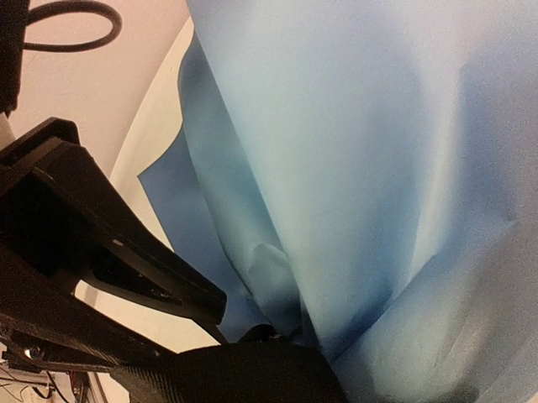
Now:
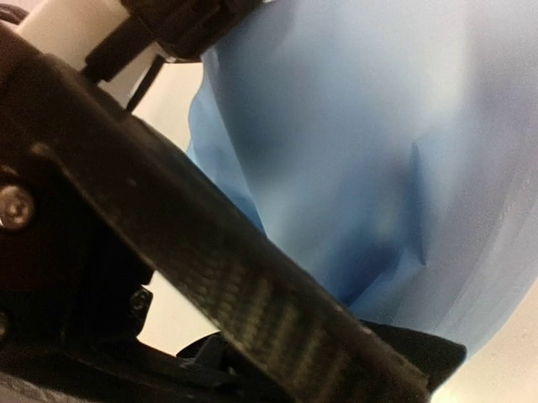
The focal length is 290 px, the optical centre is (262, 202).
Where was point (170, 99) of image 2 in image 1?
[169, 100]
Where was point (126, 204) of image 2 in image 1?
moved
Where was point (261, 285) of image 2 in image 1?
moved
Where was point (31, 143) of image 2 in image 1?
moved
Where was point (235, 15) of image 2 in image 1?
moved
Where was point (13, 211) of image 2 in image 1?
moved
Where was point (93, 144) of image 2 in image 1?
moved
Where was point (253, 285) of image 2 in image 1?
moved
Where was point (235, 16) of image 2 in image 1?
moved
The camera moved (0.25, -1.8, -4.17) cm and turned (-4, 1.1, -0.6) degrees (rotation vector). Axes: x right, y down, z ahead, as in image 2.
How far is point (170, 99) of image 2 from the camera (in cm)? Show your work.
In image 1: (169, 100)
Lens distortion: too large to triangulate
Depth by eye: about 44.2 cm
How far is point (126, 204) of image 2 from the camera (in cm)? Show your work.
In image 1: it moved, so can't triangulate
Depth by eye: about 3.2 cm
